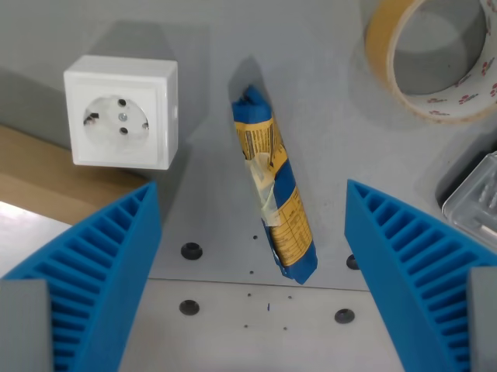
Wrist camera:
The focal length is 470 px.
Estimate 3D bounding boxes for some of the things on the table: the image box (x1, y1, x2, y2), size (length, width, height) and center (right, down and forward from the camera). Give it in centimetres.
- white power socket: [64, 55, 178, 170]; [6.3, 6.1, 4.7]; [-7.9, -5.0, 31.0] cm
- blue and yellow wrapper: [232, 87, 318, 284]; [14.8, 3.1, 3.7]; [2.0, 0.3, 34.4] cm

